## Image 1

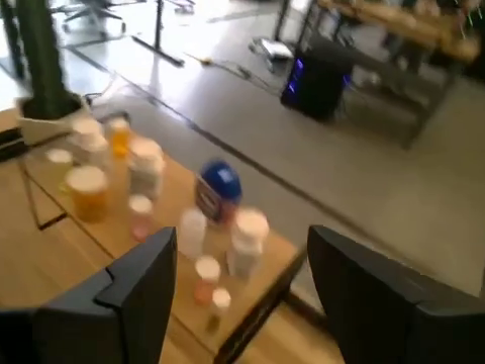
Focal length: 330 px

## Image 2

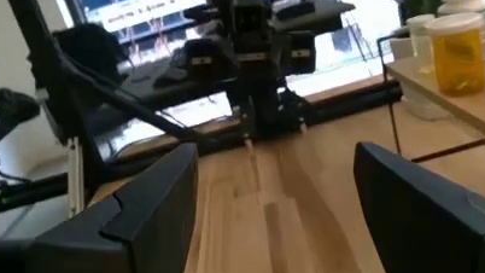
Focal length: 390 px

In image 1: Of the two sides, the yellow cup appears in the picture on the left.
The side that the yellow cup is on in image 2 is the right.
